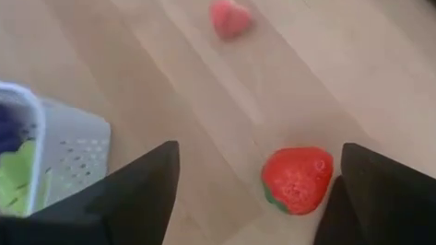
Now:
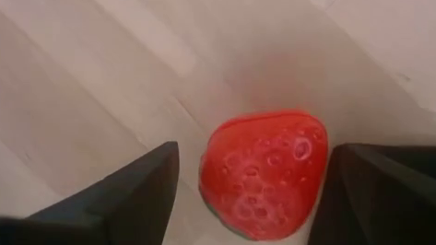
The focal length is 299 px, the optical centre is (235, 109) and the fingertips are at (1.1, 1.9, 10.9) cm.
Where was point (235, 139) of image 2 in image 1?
[285, 157]
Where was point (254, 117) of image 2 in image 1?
[295, 148]
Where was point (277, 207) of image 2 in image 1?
[304, 191]
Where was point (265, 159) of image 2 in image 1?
[300, 167]
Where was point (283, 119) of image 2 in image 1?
[310, 150]
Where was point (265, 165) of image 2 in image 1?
[300, 170]
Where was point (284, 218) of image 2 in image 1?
[307, 198]
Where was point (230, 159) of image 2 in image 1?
[284, 163]
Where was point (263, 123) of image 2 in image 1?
[299, 151]
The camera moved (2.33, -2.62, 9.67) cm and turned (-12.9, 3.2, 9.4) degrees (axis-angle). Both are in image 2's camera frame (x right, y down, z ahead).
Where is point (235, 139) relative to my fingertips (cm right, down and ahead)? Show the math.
Match in image 1: (285, 157)
Lens distortion: small
Corrected for the turn = (285, 157) rotated by (12.9, -3.2, -9.4) degrees = (269, 82)
Disparity in y = 82 − 139 = -57 px
Pixels from centre = 82 − 109 = -27 px
Depth = (focal length × move down − pixels from centre × move ahead) / disparity = (299 × (-2.62) − (-27) × 9.67) / (-57) = (-783.38 − (-261.09)) / (-57) = -522.29 / (-57) = 9.2 cm
Right of the camera = (x − centre x) × depth / focal length = (235 − 235) × 9.2 / 299 = 0.0 cm
Down from the camera = (y − centre y) × depth / focal length = (139 − 109) × 9.2 / 299 = 0.9 cm
Offset = (right, down, depth) − fingertips = (0.0, 0.9, 9.2) − (1.1, 1.9, 10.9) = (-1.1, -1.0, -1.7) cm
Between the fingers? maybe
